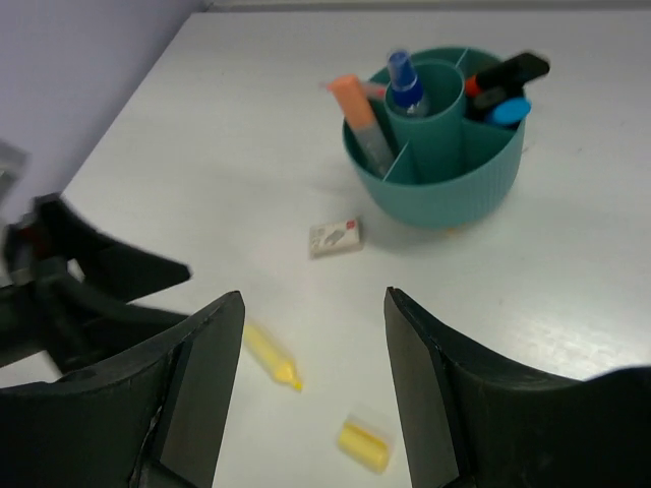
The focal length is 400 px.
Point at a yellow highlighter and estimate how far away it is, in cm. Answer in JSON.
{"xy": [277, 361], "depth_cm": 37.7}
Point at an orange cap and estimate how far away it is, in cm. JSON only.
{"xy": [347, 88], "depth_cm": 31.5}
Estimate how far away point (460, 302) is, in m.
0.35
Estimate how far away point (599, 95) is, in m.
0.39
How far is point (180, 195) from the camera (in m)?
0.54
